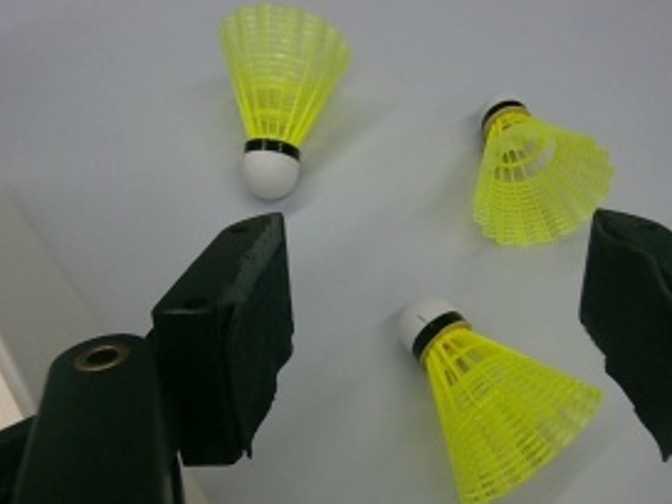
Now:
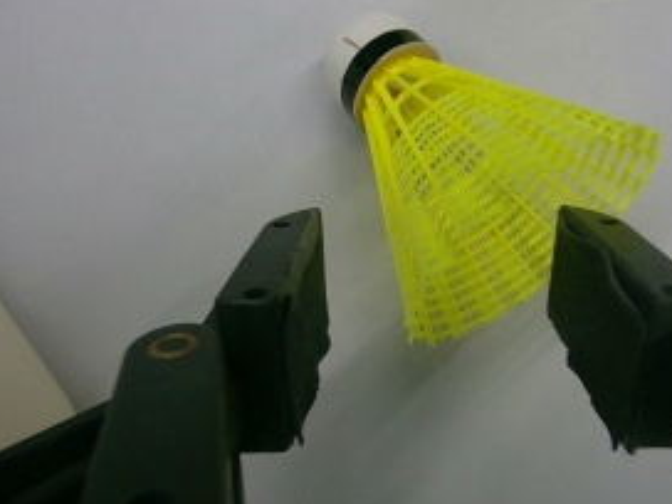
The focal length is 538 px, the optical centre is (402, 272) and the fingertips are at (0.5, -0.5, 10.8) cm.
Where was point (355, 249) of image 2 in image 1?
[414, 443]
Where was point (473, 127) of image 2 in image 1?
[504, 385]
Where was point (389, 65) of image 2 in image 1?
[445, 333]
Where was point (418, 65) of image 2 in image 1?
[462, 334]
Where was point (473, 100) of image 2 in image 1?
[499, 363]
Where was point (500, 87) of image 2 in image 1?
[518, 357]
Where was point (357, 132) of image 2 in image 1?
[414, 365]
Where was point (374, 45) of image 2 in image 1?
[437, 321]
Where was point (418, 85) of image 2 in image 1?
[465, 350]
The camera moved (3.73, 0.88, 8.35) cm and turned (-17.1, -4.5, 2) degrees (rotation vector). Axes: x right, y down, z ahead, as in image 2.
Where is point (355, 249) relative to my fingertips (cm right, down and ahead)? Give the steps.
In image 1: (414, 443)
Lens distortion: small
Corrected for the turn = (414, 443) rotated by (17.1, 4.5, -2) degrees = (458, 276)
Shift in x = 458 - 355 = 103 px
Pixels from centre = 458 - 402 = 56 px
Depth = (focal length * move right - pixels from centre * move ahead) / shift = (538 * 3.73 - 56 * 8.35) / 103 = (2006.74 - 467.6) / 103 = 1539.14 / 103 = 14.9 cm
Right of the camera = (x - centre x) * depth / focal length = (355 - 402) * 14.9 / 538 = -1.3 cm
Down from the camera = (y - centre y) * depth / focal length = (249 - 272) * 14.9 / 538 = -0.6 cm
Offset = (right, down, depth) - fingertips = (-1.3, -0.6, 14.9) - (0.5, -0.5, 10.8) = (-1.8, -0.1, 4.1) cm
Would the fingertips close on that exact spot? no
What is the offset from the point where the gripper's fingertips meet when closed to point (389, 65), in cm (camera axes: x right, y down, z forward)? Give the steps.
In image 1: (445, 333)
Lens distortion: small
Corrected for the turn = (445, 333) rotated by (17.1, 4.5, -2) degrees = (488, 168)
Shift in y = 168 - 65 = 103 px
Pixels from centre = 168 - 272 = -104 px
Depth = (focal length * move down - pixels from centre * move ahead) / shift = (538 * 0.88 - (-104) * 8.35) / 103 = (473.44 - (-868.4)) / 103 = 1341.84 / 103 = 13.0 cm
Right of the camera = (x - centre x) * depth / focal length = (389 - 402) * 13.0 / 538 = -0.3 cm
Down from the camera = (y - centre y) * depth / focal length = (65 - 272) * 13.0 / 538 = -5.0 cm
Offset = (right, down, depth) - fingertips = (-0.3, -5.0, 13.0) - (0.5, -0.5, 10.8) = (-0.8, -4.5, 2.2) cm
Would the fingertips close on that exact spot? no
